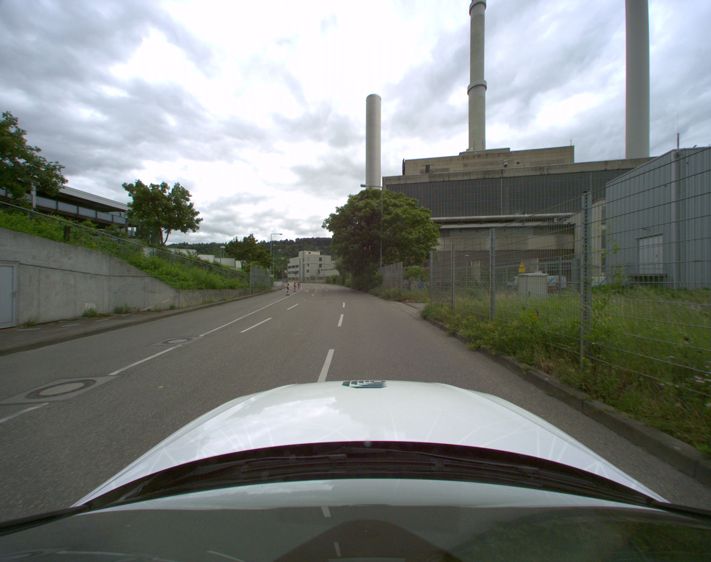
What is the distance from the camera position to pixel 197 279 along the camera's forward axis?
1727cm

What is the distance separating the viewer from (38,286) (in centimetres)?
895

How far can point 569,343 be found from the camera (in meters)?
4.07

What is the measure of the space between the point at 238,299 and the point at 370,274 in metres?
13.1

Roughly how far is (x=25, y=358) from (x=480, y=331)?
10040mm

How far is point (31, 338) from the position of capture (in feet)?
23.6

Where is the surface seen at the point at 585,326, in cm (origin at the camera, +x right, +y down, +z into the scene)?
(310, 64, 367)

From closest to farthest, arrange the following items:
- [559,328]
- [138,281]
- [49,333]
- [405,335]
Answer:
[559,328] → [405,335] → [49,333] → [138,281]

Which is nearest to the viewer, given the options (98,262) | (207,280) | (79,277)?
(79,277)

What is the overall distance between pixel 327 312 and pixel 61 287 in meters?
9.88

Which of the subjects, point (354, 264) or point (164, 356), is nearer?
point (164, 356)

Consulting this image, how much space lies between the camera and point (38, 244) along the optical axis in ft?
29.2

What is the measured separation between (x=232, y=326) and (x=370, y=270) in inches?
802

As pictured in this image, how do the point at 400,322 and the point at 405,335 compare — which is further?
the point at 400,322

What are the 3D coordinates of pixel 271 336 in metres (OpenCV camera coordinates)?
(-2.56, 1.61, 7.65)

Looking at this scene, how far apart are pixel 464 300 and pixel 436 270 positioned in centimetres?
295

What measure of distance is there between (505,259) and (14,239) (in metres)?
14.0

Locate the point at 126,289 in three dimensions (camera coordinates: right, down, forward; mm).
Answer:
(-10778, 479, 12274)

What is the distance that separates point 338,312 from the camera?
41.2ft

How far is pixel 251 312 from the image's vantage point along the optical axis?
13.8m

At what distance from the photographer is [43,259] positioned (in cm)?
907

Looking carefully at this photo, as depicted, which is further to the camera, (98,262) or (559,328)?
(98,262)

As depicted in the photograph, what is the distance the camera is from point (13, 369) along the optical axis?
5091 millimetres
